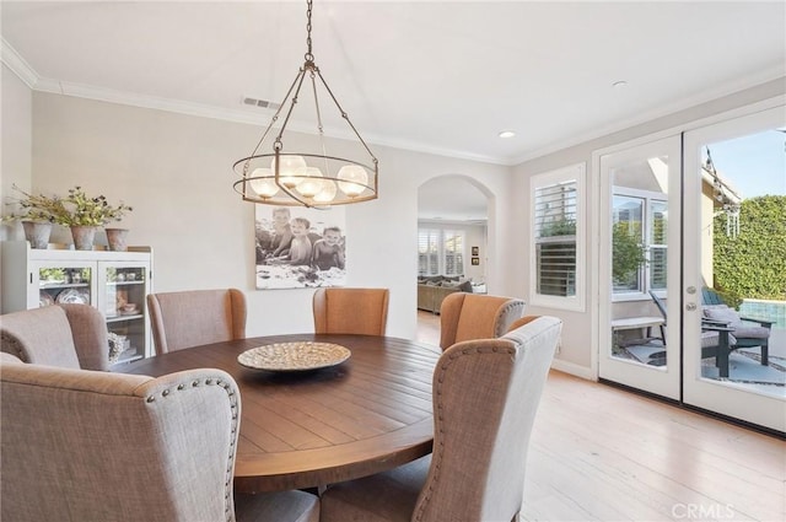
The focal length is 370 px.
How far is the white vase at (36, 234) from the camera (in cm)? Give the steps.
Edges: (22, 227), (51, 227)
Real size: about 18.5 cm
Size in the image = 51 - 22 = 29 px
Distance from the camera = focal length * real size / size in the image = 370 * 18.5 / 29 = 236.0 cm
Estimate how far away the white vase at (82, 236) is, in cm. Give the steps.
Edges: (70, 231), (97, 231)
Real size: about 17.8 cm
Size in the image = 97 - 70 = 27 px
Distance from the camera = focal length * real size / size in the image = 370 * 17.8 / 27 = 243.9 cm
